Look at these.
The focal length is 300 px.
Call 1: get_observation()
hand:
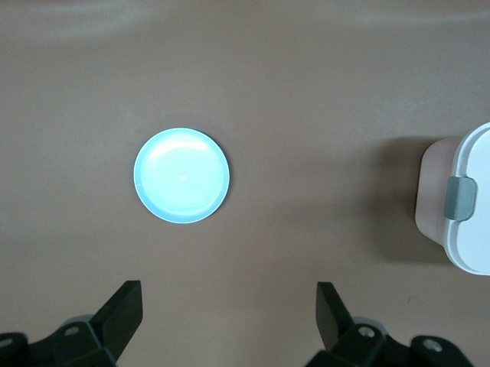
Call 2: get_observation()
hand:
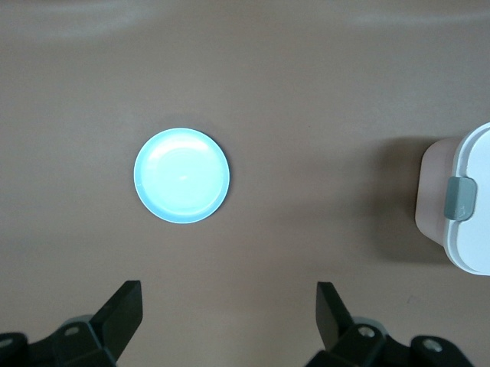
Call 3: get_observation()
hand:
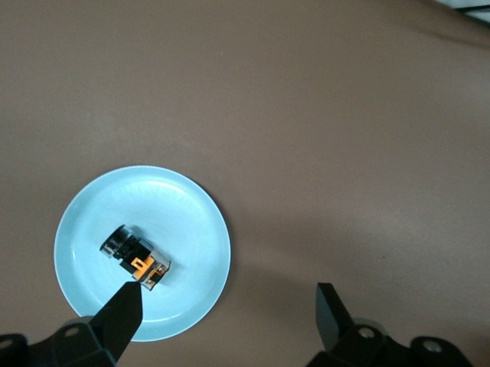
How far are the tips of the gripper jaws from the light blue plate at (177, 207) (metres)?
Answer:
From the fingertips, the distance to the light blue plate at (177, 207) comes to 0.179 meters.
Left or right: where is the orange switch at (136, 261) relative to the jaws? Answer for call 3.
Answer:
The side of the gripper that the orange switch at (136, 261) is on is the left.
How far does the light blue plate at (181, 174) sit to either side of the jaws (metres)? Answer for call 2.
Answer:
Measured left/right from the fingertips, the light blue plate at (181, 174) sits 0.120 meters to the left.
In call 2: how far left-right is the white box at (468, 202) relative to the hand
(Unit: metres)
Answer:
The left/right displacement of the white box at (468, 202) relative to the tool tip is 0.340 meters to the right.
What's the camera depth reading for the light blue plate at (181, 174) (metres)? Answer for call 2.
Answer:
The z-distance from the camera to the light blue plate at (181, 174) is 0.587 meters.
